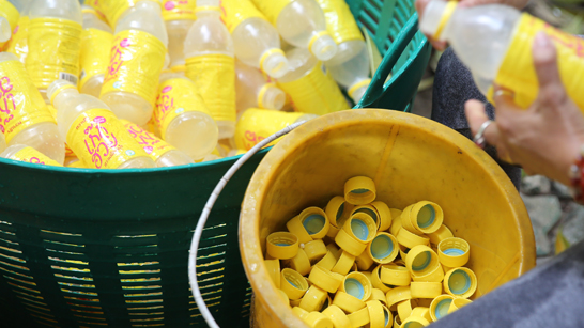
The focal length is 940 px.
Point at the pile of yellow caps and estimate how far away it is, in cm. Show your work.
Location: (369, 268)
Endpoints: (266, 258), (474, 277)
Apparent span = sqrt((474 - 266)^2 + (277 - 258)^2) = 209 px
Actual span ≈ 22.4 cm
Depth = focal length * actual span / apparent span = 940 * 22.4 / 209 = 100.7 cm
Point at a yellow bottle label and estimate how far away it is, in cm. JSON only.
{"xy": [572, 66], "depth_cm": 72.9}
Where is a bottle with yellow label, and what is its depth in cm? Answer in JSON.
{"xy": [513, 63], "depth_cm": 72.9}
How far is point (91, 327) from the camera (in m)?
1.041
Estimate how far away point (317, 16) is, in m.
1.205
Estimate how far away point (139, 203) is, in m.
0.893
